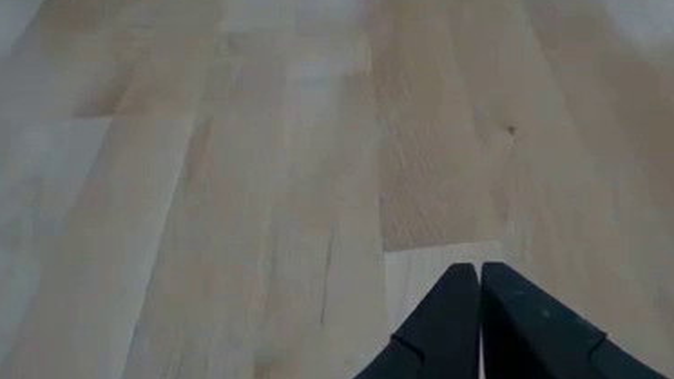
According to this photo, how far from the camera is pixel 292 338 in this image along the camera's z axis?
200 mm

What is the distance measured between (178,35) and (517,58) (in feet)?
0.647

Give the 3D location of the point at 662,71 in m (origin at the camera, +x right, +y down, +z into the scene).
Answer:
(0.155, -0.056, 0.261)

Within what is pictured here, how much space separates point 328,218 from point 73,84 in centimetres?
18.6

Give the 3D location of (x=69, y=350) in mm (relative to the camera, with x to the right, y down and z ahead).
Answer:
(-90, 55, 215)

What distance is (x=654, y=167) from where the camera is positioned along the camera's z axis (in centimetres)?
22.0

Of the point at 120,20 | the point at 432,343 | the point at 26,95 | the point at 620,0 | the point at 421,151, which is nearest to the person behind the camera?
the point at 432,343

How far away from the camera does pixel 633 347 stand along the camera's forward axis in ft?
0.563

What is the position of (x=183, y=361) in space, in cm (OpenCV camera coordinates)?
(-4.9, 5.7, 20.2)

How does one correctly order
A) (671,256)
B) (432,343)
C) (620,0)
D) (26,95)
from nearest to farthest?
(432,343) → (671,256) → (620,0) → (26,95)

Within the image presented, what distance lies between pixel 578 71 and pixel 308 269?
16.2 cm

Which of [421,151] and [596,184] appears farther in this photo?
[421,151]

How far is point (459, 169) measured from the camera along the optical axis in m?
0.240

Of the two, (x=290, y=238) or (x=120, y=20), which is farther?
(x=120, y=20)

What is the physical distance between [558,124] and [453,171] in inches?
2.12

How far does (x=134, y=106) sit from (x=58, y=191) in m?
0.060

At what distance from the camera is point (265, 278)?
0.220 m

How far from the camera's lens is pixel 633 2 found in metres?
0.305

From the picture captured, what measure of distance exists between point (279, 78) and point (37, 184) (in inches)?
4.74

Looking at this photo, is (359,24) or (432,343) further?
(359,24)

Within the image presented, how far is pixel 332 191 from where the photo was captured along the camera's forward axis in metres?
0.245

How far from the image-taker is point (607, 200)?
21.4cm

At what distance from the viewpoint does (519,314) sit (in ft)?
0.259
